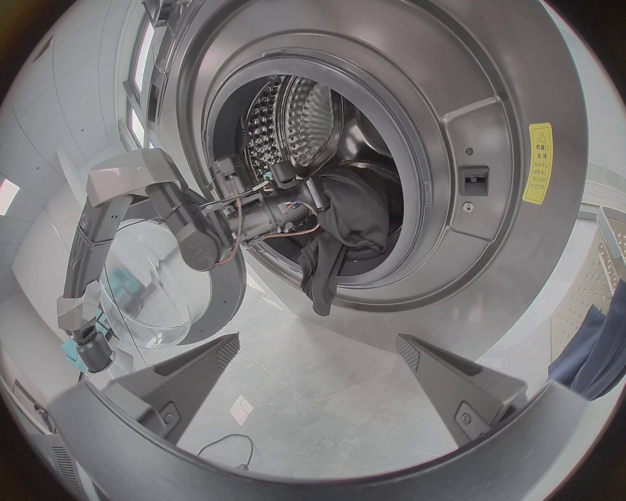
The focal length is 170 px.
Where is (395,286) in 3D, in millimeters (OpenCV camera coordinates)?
(109, 49, 209)

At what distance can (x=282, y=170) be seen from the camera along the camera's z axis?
222 mm

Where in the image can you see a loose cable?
(252, 449)

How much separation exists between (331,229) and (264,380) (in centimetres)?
57.5

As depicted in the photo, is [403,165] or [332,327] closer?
[403,165]

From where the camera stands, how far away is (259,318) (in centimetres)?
72.3

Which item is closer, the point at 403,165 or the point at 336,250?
the point at 403,165

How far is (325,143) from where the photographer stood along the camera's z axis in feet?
1.309

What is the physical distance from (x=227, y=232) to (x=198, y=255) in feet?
0.162

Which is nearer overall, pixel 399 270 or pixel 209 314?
pixel 399 270

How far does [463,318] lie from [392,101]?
0.841 ft

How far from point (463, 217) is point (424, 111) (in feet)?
0.276

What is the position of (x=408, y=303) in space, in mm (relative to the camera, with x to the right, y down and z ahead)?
(136, 77, 217)

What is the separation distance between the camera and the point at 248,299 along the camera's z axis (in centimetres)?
85.9

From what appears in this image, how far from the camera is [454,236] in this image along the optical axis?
0.398ft

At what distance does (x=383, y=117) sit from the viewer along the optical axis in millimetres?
91

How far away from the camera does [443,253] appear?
139mm

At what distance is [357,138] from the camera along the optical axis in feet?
1.137
